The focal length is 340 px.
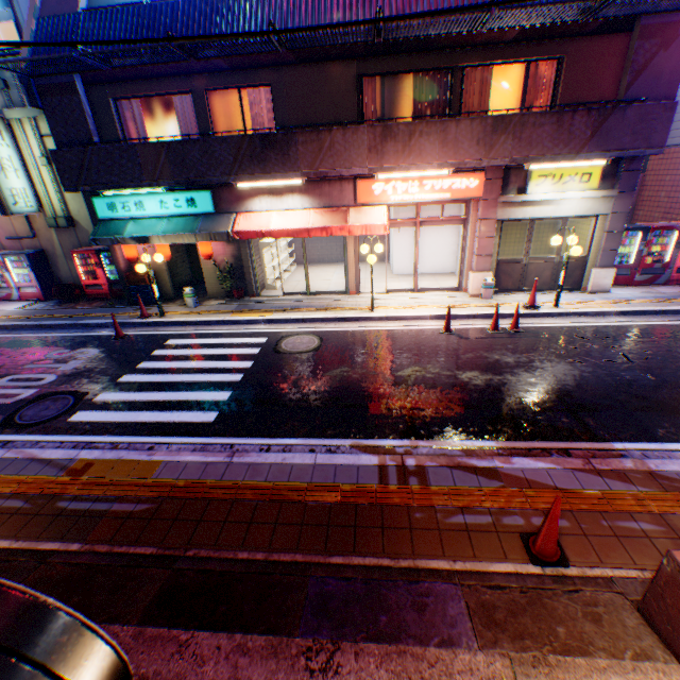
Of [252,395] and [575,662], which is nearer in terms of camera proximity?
[575,662]

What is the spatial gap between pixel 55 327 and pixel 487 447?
14490 mm

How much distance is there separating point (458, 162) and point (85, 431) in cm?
1133

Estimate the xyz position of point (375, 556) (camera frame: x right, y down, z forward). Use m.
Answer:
(0.42, 2.53, 3.97)

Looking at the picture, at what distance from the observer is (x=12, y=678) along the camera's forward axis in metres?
0.54

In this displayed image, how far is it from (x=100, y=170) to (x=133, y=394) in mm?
7604

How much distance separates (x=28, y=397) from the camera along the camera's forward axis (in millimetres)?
8039

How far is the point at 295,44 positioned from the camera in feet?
29.6

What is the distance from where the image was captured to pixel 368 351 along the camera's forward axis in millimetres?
9266

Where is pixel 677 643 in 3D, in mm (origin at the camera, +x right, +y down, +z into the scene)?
(2791, 2509, 2812)

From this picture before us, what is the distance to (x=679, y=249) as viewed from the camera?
456 inches

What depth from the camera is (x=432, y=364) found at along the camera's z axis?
27.5 feet

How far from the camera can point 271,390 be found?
774 cm

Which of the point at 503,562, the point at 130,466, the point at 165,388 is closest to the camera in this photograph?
the point at 503,562

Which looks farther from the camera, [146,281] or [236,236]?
[146,281]

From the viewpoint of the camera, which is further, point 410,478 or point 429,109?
point 429,109

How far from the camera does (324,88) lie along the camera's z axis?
1037cm

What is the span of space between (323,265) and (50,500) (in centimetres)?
1535

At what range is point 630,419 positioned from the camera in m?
6.19

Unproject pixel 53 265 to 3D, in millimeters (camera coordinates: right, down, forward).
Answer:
(-12850, -3361, 15258)

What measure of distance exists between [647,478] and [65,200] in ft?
64.7

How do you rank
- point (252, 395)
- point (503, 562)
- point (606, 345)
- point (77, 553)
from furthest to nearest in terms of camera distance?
point (606, 345)
point (252, 395)
point (77, 553)
point (503, 562)

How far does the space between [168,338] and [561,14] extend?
45.1 ft
